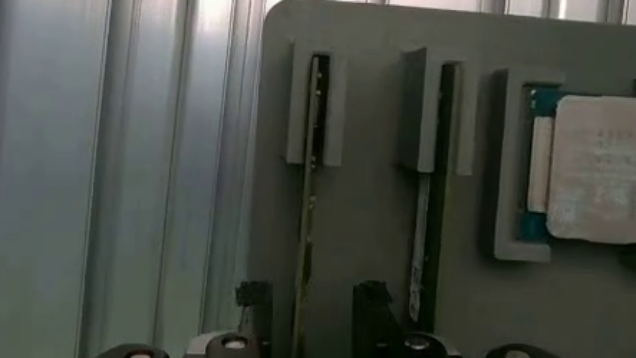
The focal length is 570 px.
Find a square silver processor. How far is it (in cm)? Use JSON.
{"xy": [610, 168], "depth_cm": 16.5}
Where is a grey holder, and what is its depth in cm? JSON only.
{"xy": [371, 249], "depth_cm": 17.5}
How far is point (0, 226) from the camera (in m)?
0.181
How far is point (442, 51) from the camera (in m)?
0.158
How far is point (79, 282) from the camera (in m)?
0.182
